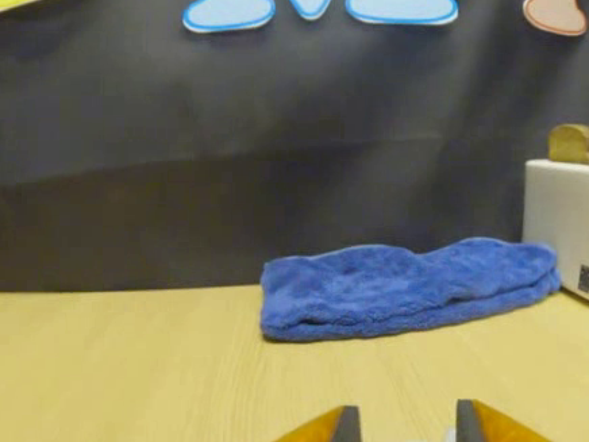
Prompt: distance camera the surface at 130,352
(Unit: cm)
Response: The surface at 130,352 sits about 43 cm away.

Prompt: distance camera the surface at 47,369
(Unit: cm)
Response: The surface at 47,369 sits about 38 cm away.

Prompt: distance camera the surface at 449,6
(Unit: cm)
Response: The surface at 449,6 sits about 55 cm away.

Prompt: distance camera the surface at 476,426
(Unit: cm)
Response: The surface at 476,426 sits about 11 cm away.

Prompt: distance camera the surface at 168,189
(Unit: cm)
Response: The surface at 168,189 sits about 60 cm away.

Prompt: distance camera the surface at 76,234
(Unit: cm)
Response: The surface at 76,234 sits about 61 cm away.

